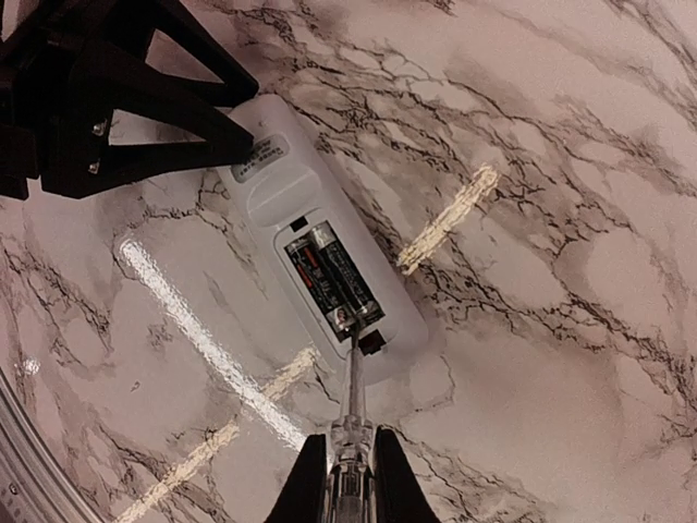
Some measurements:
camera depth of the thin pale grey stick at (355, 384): 12 cm
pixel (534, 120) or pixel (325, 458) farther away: pixel (534, 120)
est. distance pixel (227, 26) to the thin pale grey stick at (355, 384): 21 cm
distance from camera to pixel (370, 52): 18 cm
